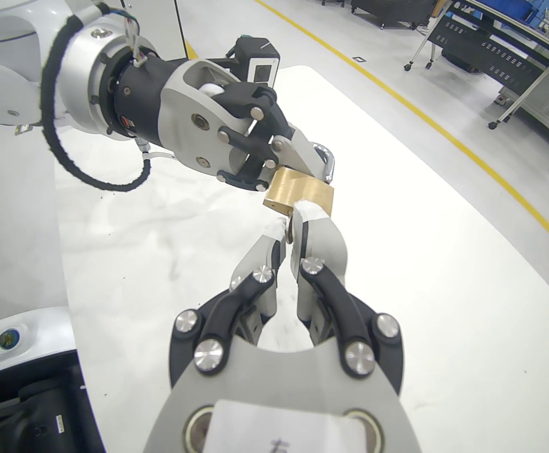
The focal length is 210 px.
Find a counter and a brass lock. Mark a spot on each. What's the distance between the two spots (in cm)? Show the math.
Counter: at (429, 267), depth ≈ 28.2 cm
Brass lock: at (299, 193), depth ≈ 14.0 cm
Gap across the image ≈ 21.5 cm
Depth gap = 28.2 − 14.0 = 14.2 cm
Total distance = √(gap across the image² + depth gap²) = √(21.5² + 14.2²) = 25.8 cm
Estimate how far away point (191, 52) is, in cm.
209.0
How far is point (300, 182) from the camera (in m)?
0.142
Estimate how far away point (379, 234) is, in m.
0.302
